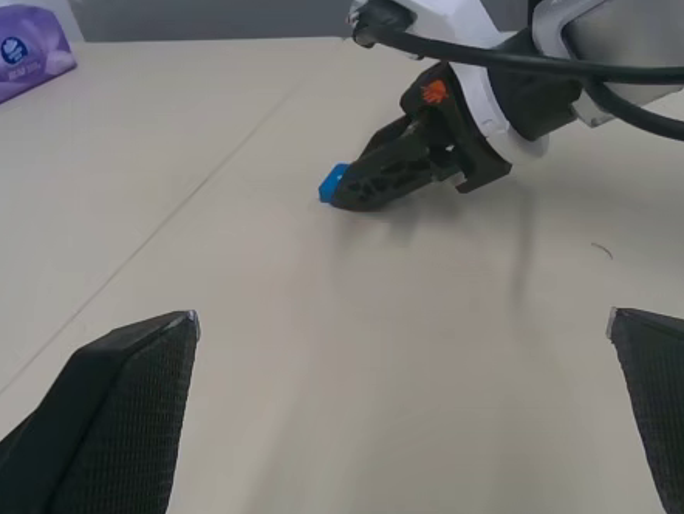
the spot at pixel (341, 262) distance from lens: 31 cm.
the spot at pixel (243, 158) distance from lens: 42 cm.
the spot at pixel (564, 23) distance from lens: 24 cm.
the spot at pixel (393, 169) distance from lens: 30 cm.
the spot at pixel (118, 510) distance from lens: 7 cm.
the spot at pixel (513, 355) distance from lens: 24 cm.
